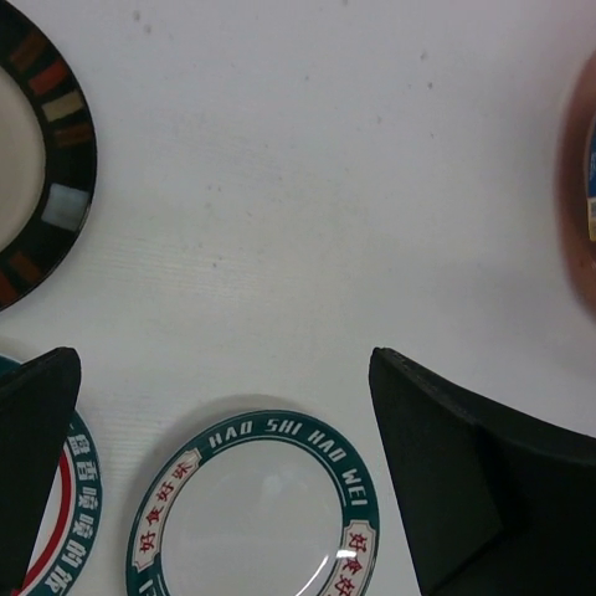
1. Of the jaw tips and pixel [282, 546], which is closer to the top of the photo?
The jaw tips.
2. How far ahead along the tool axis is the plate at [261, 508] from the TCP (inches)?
~1.2 in.
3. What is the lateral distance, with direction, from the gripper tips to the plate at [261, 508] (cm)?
Right 2.1 cm.
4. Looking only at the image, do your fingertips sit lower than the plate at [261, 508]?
No.
